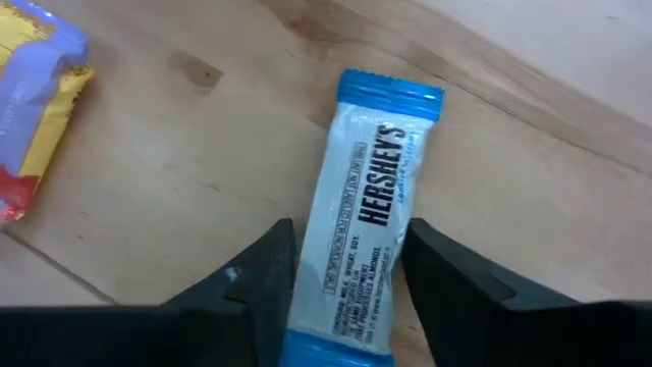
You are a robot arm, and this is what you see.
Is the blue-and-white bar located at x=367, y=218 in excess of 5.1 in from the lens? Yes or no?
no
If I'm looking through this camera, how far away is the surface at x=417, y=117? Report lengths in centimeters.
It's 10.3 cm away.
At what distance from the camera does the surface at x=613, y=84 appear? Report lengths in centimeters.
Somewhere near 11.2 cm.
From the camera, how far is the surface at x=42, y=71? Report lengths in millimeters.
It's 103 mm away.
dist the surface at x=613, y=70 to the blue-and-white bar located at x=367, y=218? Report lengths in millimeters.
It comes to 102 mm.
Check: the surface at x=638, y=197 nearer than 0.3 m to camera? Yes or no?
yes
